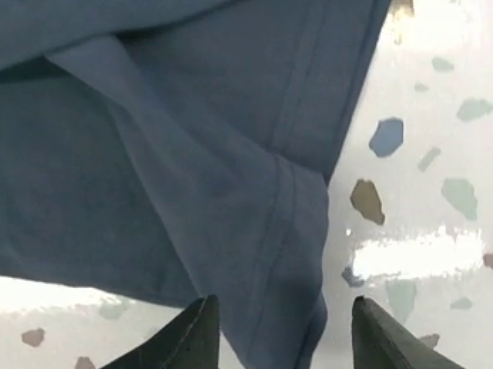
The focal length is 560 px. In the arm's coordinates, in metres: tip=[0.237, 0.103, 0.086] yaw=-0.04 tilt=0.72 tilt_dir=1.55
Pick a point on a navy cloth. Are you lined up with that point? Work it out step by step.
Navy cloth: at (117, 86)
Where the gripper would land, going straight down: (286, 285)
Gap right in the image ≈ -0.055 m
Gap up in the image ≈ 0.063 m
Image right, in the arm's axes = (cos(yaw), sin(yaw)) = (cos(-0.04), sin(-0.04)) = (0.999, -0.040)
Image up, in the arm's axes = (-sin(yaw), cos(yaw)) = (0.040, 0.999)
Move = gap right · image right + gap up · image up = -0.055 · (0.999, -0.040) + 0.063 · (0.040, 0.999) = (-0.052, 0.065) m
Target = tip + move = (0.237, 0.103) + (-0.052, 0.065) = (0.185, 0.168) m
Distance to move = √((-0.052)² + 0.065²) = 0.083 m
Lined up (within 0.02 m)? 0.083 ≥ 0.02, so no
